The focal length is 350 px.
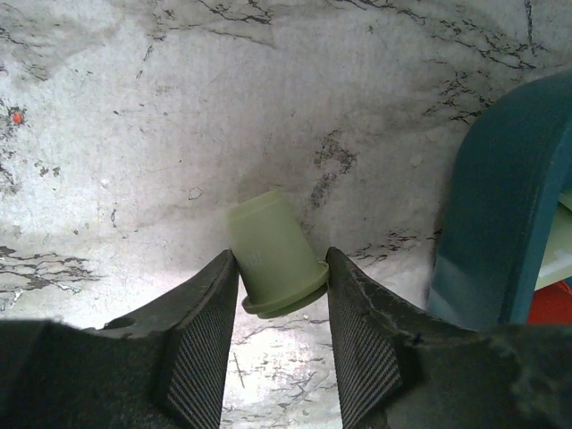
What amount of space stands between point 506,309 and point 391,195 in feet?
0.222

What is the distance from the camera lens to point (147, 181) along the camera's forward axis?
0.142 meters

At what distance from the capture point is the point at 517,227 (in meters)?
0.096

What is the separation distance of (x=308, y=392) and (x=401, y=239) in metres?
0.087

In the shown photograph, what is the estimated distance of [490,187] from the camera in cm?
11.4

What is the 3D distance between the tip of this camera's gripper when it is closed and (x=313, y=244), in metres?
0.019

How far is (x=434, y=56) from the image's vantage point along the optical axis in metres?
0.141

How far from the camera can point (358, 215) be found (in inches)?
6.04

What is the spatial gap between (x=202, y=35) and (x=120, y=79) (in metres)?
0.035

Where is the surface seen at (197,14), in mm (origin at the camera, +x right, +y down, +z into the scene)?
(-34, -75, 130)

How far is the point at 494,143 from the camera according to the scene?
0.378 ft

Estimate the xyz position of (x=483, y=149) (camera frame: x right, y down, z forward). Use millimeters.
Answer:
(69, -23, 122)

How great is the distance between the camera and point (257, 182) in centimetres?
14.6

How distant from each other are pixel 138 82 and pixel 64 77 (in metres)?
0.027

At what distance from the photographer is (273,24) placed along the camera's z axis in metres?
0.133

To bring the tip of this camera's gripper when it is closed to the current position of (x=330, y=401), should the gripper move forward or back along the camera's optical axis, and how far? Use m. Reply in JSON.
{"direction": "forward", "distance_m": 0.025}

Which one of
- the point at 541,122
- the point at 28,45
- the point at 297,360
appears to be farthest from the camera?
the point at 297,360

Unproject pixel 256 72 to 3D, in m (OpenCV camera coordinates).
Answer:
(-0.012, -0.056, 0.137)

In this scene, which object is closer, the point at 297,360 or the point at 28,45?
the point at 28,45

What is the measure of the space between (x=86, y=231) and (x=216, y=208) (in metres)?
0.055

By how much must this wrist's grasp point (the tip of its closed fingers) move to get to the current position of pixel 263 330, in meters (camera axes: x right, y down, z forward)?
(-0.006, 0.034, 0.013)

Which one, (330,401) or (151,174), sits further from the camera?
(330,401)

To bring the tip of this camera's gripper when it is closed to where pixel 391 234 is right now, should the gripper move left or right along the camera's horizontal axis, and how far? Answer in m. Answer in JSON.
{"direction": "right", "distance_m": 0.052}

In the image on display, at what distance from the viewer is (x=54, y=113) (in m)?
0.133

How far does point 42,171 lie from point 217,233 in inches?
2.87

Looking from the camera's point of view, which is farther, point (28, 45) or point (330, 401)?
point (330, 401)

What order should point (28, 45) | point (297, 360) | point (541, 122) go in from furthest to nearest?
point (297, 360), point (28, 45), point (541, 122)
